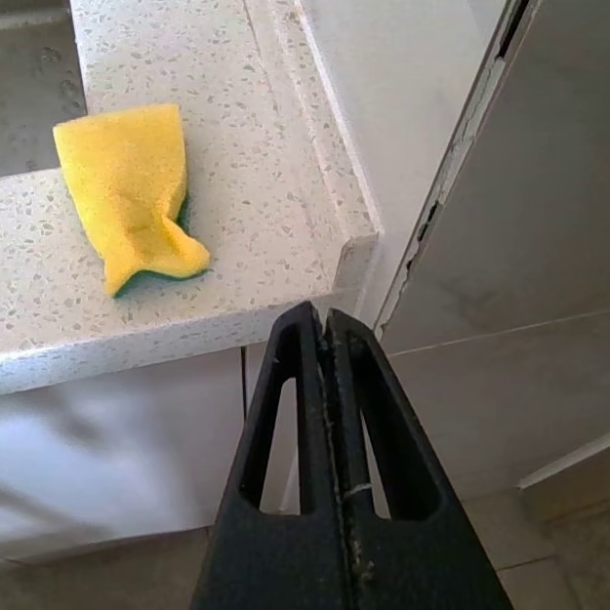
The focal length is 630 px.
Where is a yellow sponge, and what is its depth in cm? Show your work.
Location: (118, 147)
Edge pixels: (77, 211), (186, 184)
Size in the image = √((186 - 77)² + (211 - 184)²) = 112 px
Actual size ≈ 4.9 cm
Distance from the camera = focal length · actual size / size in the image = 630 · 4.9 / 112 = 27.6 cm
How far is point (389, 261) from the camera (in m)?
0.265
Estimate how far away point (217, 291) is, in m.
0.268
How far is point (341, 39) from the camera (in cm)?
27.0
